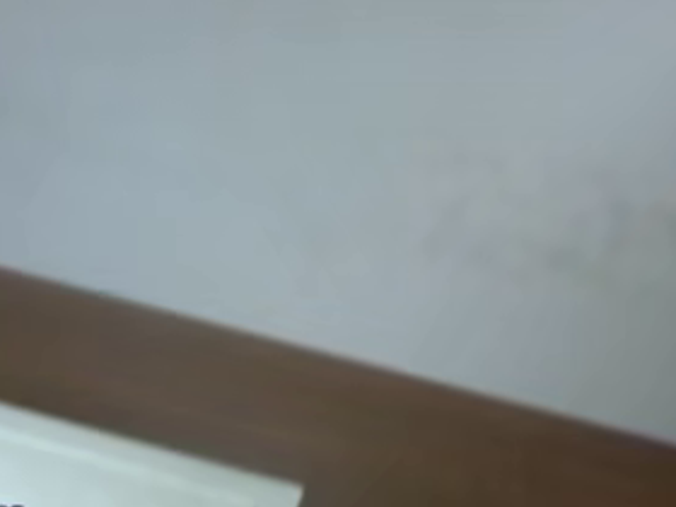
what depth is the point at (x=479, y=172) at Roughly 0.614 metres.
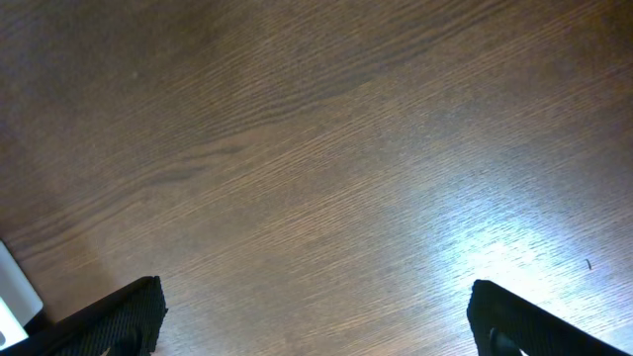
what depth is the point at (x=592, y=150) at Roughly 0.257 metres.
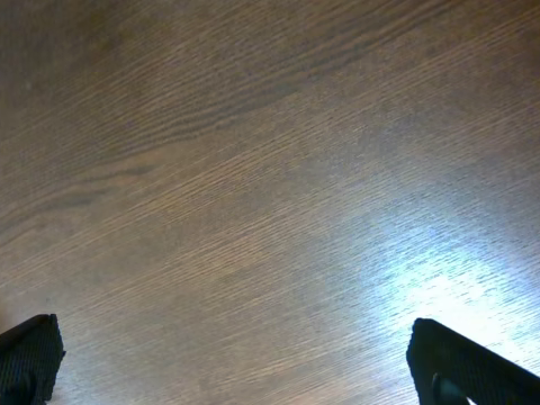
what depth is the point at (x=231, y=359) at Roughly 0.298 metres.
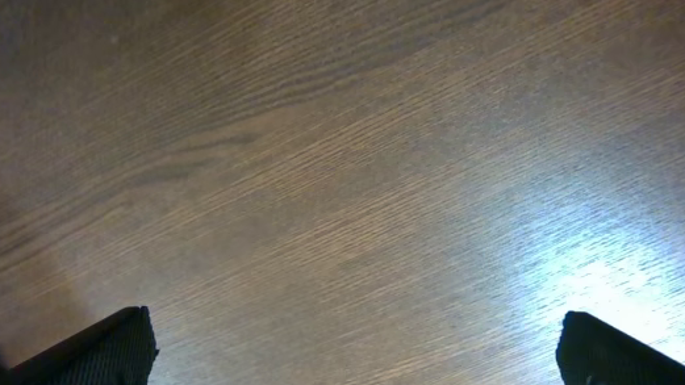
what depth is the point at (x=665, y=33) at Roughly 0.239 metres.
